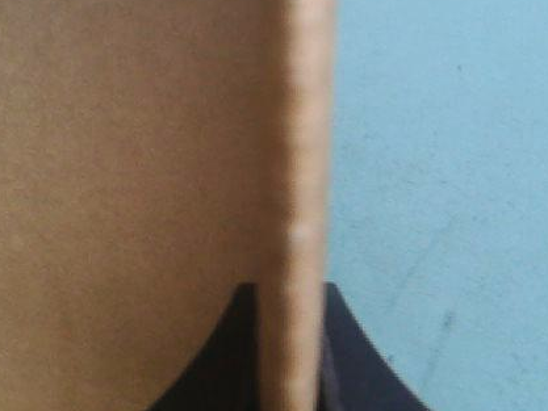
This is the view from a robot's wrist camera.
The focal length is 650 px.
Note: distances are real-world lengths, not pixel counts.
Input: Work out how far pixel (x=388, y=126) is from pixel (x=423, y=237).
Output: approximately 0.066m
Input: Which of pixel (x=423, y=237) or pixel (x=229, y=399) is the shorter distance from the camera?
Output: pixel (x=229, y=399)
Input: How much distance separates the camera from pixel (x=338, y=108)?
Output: approximately 0.373m
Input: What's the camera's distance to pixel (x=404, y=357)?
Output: approximately 0.361m
